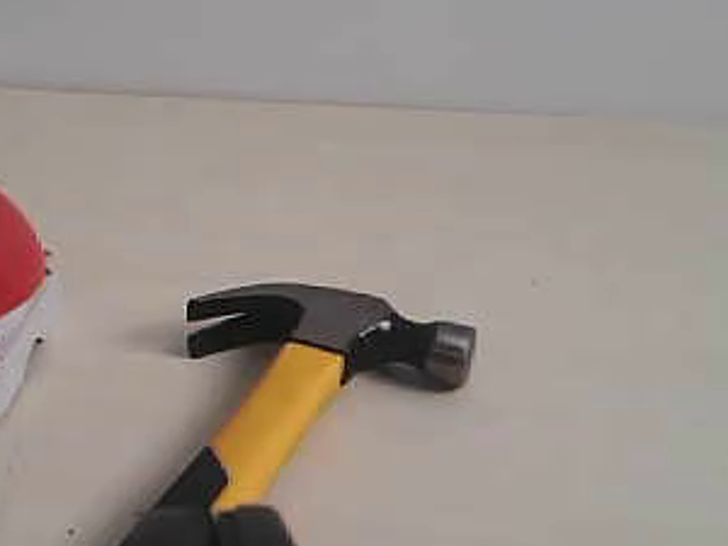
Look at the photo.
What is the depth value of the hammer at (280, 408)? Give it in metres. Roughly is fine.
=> 0.40 m
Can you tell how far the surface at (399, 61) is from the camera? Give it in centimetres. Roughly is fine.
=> 69 cm
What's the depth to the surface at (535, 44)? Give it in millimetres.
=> 676 mm
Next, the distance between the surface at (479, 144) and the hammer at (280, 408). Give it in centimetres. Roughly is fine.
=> 29 cm
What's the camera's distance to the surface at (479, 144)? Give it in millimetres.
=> 646 mm
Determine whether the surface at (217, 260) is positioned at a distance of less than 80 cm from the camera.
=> yes
